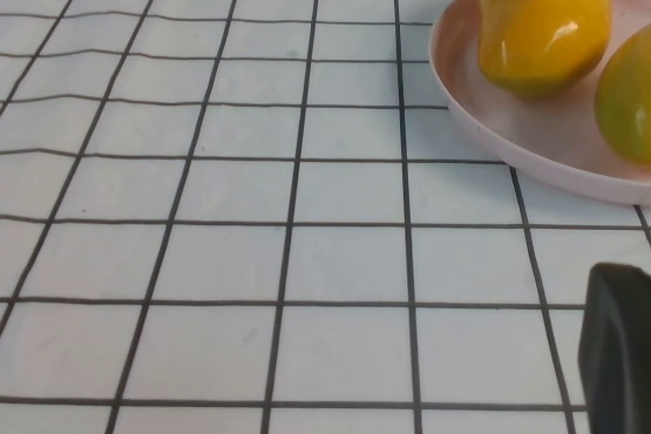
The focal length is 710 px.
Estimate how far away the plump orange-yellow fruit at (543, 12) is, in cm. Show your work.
True size ~ 5.7 cm
Edges: (481, 13), (610, 11)
Size in pixels = sqrt((610 - 481)**2 + (13 - 11)**2) = 129 px
Distance from the camera = focal length * true size / size in pixels = 710 * 5.7 / 129 = 31.4 cm
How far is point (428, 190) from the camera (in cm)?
29.7
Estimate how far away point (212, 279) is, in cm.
26.2
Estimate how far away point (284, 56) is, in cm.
37.2
